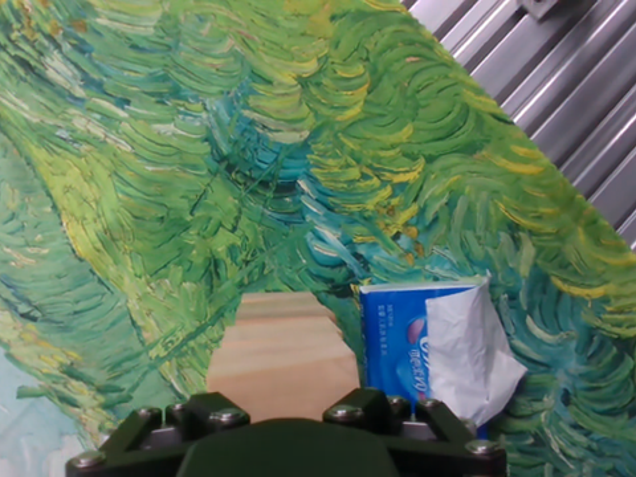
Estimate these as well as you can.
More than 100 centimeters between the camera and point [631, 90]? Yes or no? No.
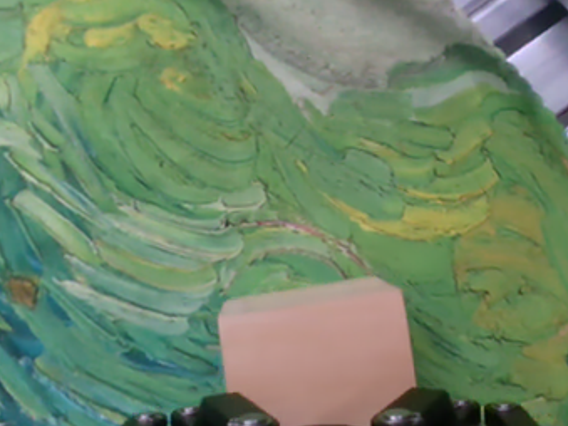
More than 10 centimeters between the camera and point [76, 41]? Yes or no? Yes.
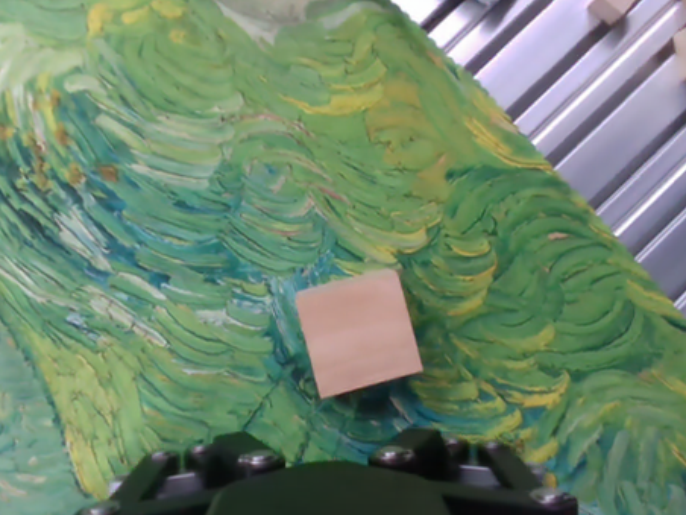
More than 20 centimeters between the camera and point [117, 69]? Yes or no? Yes.
